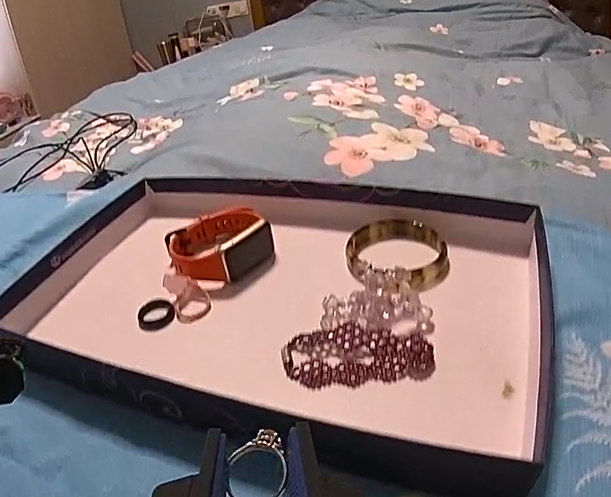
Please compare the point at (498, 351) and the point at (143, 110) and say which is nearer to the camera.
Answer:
point at (498, 351)
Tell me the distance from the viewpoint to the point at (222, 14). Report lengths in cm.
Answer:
242.9
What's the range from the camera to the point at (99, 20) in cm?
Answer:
248.2
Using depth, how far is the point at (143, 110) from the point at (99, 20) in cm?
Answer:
191.9
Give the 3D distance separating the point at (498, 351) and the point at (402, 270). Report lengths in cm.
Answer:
7.0
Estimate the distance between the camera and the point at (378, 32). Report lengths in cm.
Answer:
134.1
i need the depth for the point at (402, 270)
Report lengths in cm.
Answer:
26.1
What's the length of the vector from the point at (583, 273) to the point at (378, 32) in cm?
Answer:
127.3
